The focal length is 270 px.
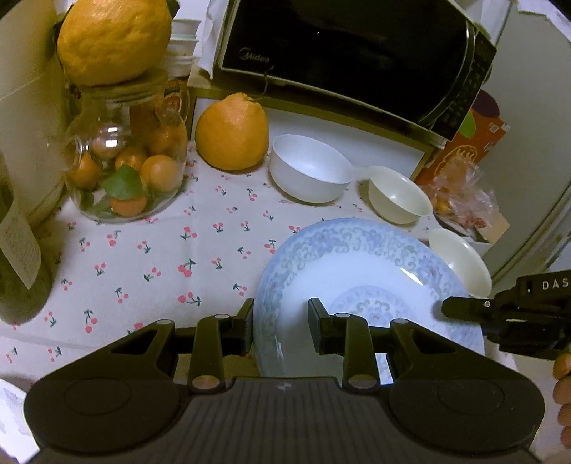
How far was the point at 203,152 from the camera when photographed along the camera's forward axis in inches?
11.71

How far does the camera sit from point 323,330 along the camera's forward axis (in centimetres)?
10.6

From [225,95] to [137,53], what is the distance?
0.217m

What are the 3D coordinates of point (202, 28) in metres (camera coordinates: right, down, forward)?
(-0.103, -0.274, 0.246)

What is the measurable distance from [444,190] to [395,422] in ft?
2.321

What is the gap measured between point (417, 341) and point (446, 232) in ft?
0.946

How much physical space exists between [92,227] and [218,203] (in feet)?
0.423

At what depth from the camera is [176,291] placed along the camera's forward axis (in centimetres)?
18.7

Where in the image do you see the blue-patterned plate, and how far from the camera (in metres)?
(364, 271), 0.193 metres

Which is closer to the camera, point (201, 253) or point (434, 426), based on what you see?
point (434, 426)

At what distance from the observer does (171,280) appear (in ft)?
0.629

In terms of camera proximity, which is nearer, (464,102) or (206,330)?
(206,330)

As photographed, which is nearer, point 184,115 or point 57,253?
point 57,253

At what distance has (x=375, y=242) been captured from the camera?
19.5 cm

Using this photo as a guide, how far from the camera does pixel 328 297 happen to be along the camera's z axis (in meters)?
0.176

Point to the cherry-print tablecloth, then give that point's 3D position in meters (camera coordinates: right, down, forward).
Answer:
(171,264), at (-0.089, 0.017, 0.200)

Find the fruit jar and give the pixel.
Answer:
(129, 167)

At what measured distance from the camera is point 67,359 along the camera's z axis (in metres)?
0.122

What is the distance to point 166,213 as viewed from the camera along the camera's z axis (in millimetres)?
234

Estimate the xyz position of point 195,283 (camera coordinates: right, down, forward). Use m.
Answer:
(-0.067, 0.030, 0.197)
